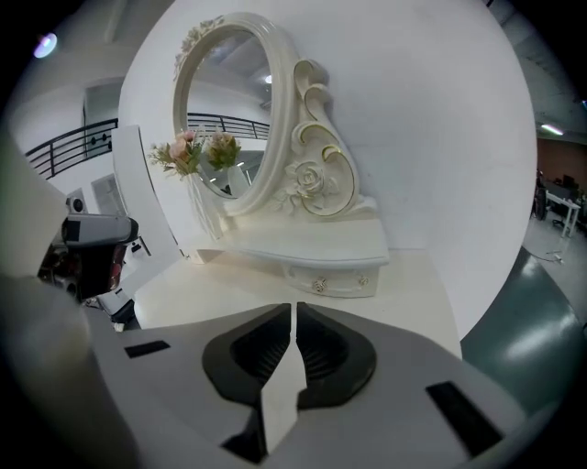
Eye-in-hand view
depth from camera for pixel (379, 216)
Roughly 253 millimetres.
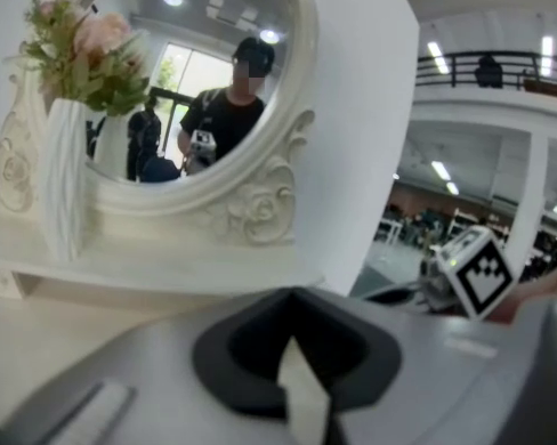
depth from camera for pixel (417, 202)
Roughly 4580 millimetres.
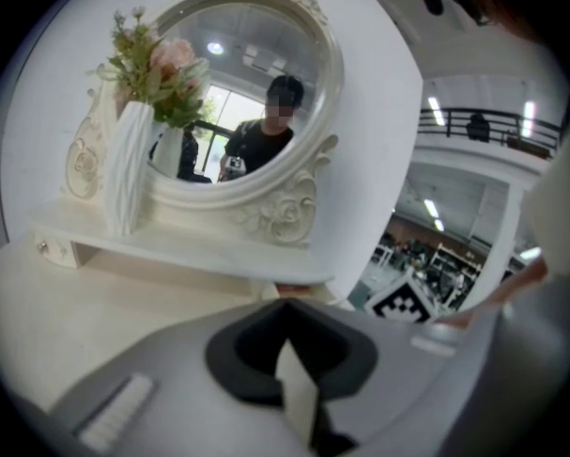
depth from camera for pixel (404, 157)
Roughly 512 millimetres.
